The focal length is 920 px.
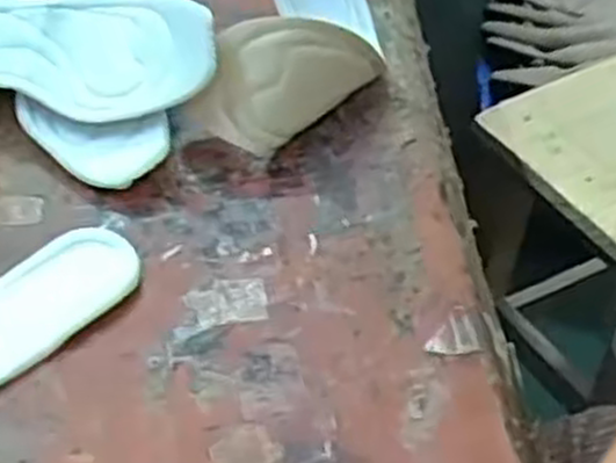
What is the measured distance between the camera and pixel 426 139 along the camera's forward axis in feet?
1.709

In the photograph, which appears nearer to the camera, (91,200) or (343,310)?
(343,310)

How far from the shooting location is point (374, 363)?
41.5cm

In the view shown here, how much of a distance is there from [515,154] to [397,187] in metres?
0.367

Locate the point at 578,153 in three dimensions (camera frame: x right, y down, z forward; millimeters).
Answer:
(229, -65, 809)

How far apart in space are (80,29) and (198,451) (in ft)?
0.874

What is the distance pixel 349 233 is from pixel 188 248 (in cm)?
8.2

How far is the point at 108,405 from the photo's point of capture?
401mm

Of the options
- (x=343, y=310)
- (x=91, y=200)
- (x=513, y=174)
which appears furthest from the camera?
(x=513, y=174)

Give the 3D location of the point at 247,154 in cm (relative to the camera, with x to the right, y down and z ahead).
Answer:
(-3.3, -4.1, 50.3)

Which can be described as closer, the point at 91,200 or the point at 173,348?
the point at 173,348

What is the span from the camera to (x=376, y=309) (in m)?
0.437

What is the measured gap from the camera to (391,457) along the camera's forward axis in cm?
38.2

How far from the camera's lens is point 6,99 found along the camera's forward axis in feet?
1.728

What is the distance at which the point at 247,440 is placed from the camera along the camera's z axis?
39.0cm

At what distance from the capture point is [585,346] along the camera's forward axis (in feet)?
3.639

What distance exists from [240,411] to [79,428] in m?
0.071

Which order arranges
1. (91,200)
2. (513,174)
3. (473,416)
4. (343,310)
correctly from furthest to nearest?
(513,174) → (91,200) → (343,310) → (473,416)

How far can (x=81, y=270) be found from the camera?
1.450ft

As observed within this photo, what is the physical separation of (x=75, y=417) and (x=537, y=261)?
0.787 metres

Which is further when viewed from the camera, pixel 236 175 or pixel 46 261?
pixel 236 175

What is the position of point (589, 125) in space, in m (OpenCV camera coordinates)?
(0.246, -0.092, 0.835)

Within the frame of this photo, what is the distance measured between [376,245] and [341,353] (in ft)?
0.220
